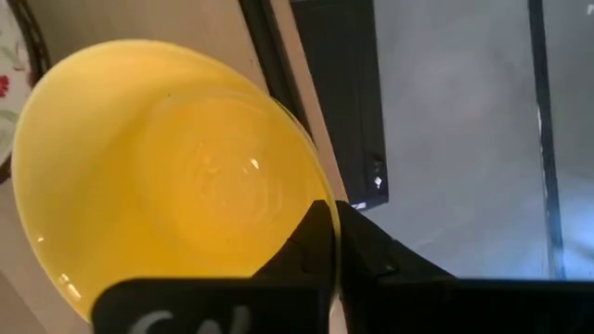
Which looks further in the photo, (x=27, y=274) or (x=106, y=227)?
(x=27, y=274)

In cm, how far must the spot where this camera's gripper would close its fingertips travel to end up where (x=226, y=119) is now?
6.8

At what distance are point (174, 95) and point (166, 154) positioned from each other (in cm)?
3.0

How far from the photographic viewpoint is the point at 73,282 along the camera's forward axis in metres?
0.13

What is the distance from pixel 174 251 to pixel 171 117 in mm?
67

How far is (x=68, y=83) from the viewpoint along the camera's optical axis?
0.375ft

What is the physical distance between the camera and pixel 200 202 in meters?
0.15

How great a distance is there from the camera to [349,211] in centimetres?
9.2

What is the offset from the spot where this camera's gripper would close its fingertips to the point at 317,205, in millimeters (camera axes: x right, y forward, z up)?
(-4, -12, 6)

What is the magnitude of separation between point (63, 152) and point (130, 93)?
37 millimetres

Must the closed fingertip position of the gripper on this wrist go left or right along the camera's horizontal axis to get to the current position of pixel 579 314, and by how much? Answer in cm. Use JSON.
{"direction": "right", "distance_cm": 2.3}

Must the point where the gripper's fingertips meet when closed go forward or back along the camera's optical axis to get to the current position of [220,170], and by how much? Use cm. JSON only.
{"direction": "forward", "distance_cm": 4.3}

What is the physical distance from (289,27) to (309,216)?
0.18 metres

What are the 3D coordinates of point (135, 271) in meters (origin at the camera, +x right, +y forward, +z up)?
(-0.076, 0.140, -0.049)

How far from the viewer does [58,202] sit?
0.421 feet

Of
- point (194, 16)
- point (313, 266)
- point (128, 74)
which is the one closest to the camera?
point (313, 266)

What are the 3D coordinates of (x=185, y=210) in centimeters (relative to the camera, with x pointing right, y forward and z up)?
(-5.7, 15.5, -2.2)

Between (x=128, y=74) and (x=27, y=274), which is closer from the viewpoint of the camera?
(x=128, y=74)

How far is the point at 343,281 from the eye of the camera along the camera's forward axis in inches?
3.24

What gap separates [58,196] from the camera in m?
0.13

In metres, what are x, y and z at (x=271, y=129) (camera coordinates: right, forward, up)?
(-0.012, 0.141, 0.017)

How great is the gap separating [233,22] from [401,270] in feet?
0.61

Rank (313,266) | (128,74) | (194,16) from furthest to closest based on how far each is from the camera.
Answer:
1. (194,16)
2. (128,74)
3. (313,266)

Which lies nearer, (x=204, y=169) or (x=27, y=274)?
(x=204, y=169)

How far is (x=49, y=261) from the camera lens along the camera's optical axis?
0.12 meters

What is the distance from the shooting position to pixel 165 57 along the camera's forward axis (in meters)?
0.11

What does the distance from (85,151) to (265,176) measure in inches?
3.18
